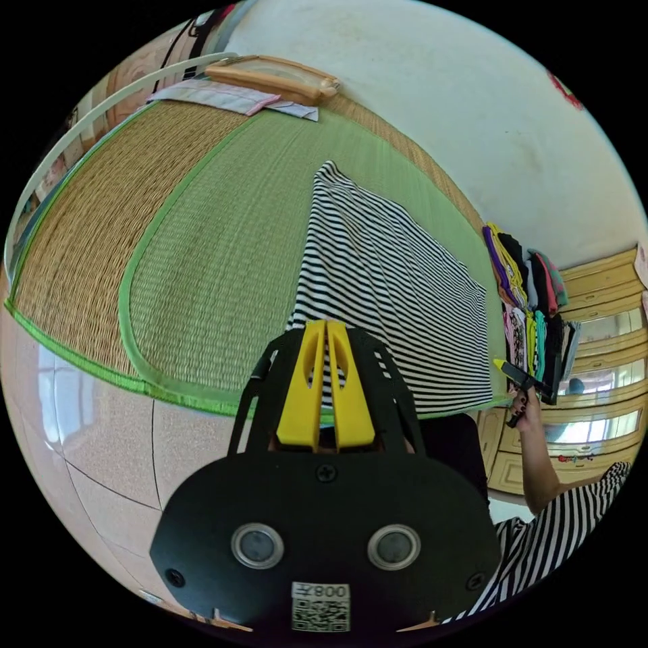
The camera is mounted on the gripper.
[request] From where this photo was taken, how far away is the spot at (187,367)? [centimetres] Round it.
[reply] 21 cm.
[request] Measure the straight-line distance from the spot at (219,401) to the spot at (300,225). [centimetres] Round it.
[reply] 32 cm.
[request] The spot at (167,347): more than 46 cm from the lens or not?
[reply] No.
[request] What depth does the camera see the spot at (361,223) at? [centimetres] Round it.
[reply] 37 cm.
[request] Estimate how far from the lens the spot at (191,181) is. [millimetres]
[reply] 220 mm.
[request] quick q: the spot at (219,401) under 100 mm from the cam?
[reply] No.
